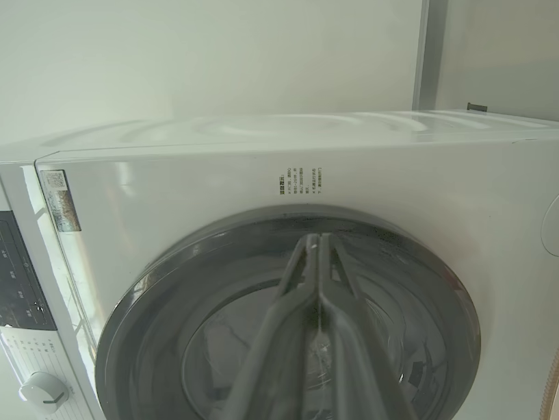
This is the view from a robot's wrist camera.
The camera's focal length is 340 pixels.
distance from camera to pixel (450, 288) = 39.6 cm
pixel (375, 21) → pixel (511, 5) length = 33.6 cm
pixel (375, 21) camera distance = 90.2 cm
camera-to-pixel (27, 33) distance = 90.2 cm
